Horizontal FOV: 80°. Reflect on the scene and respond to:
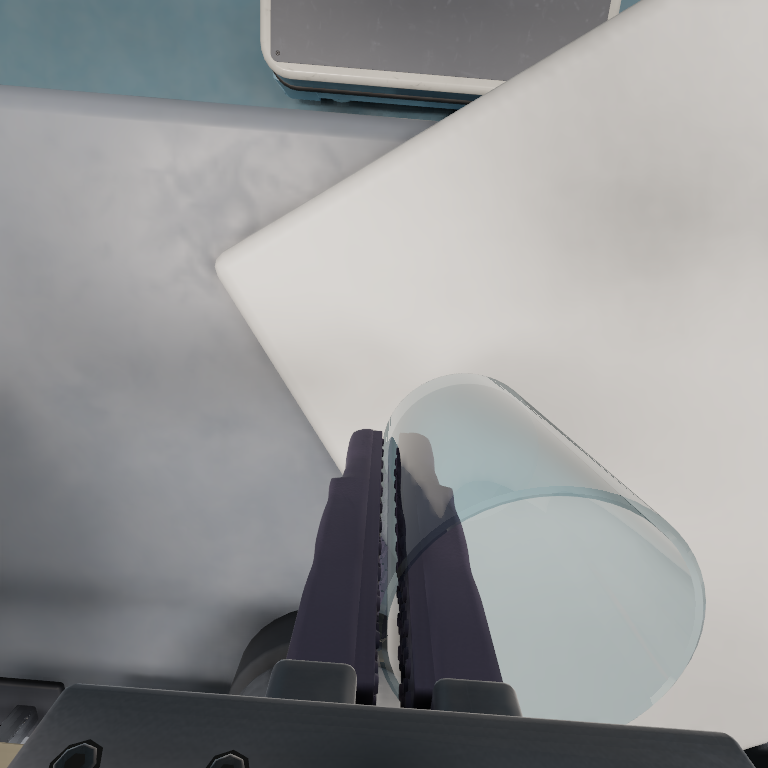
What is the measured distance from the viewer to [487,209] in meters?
0.225

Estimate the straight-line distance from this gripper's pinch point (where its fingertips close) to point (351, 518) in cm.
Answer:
6.0

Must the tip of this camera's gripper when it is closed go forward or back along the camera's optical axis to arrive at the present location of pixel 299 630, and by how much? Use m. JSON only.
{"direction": "back", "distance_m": 0.090}

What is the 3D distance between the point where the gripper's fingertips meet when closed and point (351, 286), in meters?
0.106

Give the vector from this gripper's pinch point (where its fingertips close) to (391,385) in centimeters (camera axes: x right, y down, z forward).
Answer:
(0.2, -2.4, 8.8)

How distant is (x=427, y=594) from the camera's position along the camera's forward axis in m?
0.087

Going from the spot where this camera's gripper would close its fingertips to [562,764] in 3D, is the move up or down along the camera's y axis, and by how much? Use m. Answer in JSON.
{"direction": "down", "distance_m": 0.017}

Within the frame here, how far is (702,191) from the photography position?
22.0 centimetres

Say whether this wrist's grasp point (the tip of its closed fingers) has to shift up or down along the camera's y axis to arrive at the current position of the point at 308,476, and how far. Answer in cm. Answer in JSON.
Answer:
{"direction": "down", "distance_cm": 3.6}

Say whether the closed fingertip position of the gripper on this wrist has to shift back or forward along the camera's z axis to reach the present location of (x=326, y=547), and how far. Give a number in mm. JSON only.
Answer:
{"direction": "back", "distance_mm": 69}

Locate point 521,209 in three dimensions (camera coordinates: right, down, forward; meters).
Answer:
(0.068, -0.086, 0.225)

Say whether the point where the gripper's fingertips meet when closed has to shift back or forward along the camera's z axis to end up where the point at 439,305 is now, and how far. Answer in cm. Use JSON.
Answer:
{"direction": "forward", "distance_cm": 7.4}

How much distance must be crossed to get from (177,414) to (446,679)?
0.865 feet

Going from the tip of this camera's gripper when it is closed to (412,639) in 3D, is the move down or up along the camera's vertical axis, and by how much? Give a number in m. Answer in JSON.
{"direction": "down", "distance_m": 0.019}

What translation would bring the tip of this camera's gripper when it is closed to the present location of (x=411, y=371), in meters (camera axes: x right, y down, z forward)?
(0.013, -0.032, 0.085)

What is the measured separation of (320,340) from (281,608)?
0.697 feet

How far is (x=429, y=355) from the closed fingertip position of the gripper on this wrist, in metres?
0.094

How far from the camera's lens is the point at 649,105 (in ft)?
0.688

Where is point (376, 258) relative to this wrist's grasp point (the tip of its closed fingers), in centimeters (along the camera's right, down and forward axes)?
(-0.6, -8.9, 6.7)

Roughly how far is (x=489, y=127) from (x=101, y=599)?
0.401m
